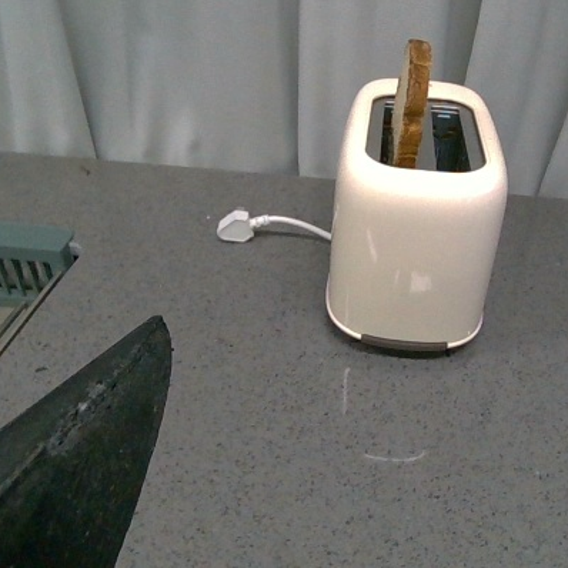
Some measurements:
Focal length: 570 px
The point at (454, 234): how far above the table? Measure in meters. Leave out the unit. 0.126
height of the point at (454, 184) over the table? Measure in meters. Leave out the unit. 0.161
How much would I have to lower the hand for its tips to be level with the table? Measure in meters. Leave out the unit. 0.277
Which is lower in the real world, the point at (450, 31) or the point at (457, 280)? point at (457, 280)
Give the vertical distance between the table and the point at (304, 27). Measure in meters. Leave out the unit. 0.187
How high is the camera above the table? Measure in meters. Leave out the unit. 0.351
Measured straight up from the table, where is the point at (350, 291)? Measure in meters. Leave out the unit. 0.060
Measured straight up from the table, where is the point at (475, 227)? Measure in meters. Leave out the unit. 0.131
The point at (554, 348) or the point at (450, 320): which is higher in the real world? point at (450, 320)
